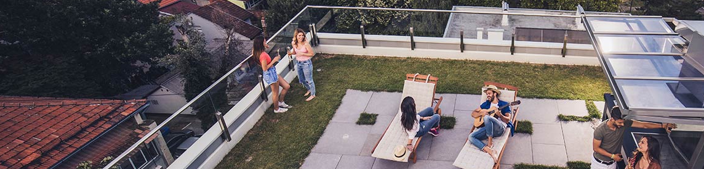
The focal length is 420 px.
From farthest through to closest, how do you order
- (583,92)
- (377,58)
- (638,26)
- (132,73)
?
1. (132,73)
2. (377,58)
3. (583,92)
4. (638,26)

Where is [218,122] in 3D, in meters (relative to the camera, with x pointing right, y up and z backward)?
(-2.50, -0.72, -8.05)

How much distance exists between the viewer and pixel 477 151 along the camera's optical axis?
675 cm

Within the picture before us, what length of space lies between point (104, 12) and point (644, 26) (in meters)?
22.7

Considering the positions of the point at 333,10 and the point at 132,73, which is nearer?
the point at 333,10

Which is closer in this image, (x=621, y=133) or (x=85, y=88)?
(x=621, y=133)

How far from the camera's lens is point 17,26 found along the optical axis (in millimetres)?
20112

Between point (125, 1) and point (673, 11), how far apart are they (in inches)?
2172

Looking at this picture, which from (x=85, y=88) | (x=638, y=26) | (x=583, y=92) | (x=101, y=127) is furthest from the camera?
(x=85, y=88)

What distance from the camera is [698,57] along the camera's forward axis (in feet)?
17.4

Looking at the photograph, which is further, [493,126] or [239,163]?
[239,163]

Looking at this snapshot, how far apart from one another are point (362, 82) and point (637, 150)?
6.25 meters

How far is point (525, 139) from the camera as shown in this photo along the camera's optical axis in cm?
751

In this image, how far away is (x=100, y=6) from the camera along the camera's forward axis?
21.8 meters

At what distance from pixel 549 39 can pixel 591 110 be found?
2491mm

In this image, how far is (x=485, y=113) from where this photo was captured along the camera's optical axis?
697 centimetres

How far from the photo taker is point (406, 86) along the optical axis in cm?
848

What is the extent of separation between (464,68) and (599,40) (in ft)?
12.6

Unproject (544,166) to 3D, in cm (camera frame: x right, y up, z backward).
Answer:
(324, -136, -678)

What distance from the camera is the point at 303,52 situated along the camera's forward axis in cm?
916

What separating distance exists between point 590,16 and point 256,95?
6975mm

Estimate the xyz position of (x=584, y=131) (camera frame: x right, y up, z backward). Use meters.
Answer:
(4.36, -0.87, -7.56)

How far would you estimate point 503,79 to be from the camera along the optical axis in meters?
9.64
